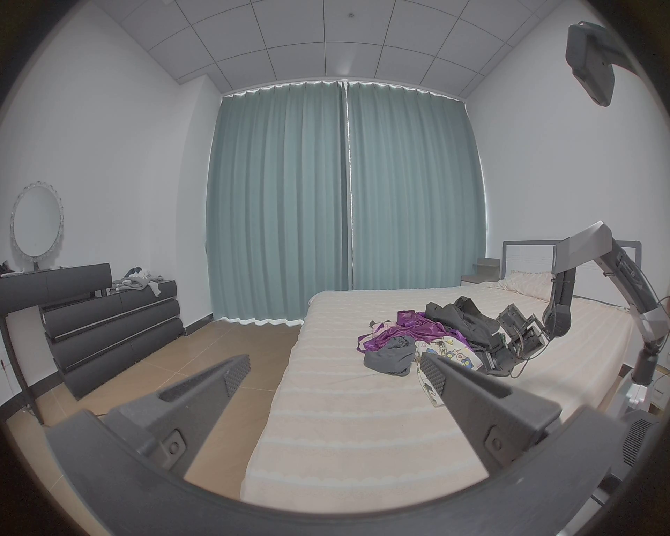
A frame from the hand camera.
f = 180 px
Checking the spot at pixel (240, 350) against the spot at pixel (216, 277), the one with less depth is the spot at pixel (240, 350).
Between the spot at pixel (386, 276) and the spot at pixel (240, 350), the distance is 5.1 ft.
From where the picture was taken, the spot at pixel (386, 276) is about 6.1 ft away.
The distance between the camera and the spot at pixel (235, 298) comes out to 6.2 ft.
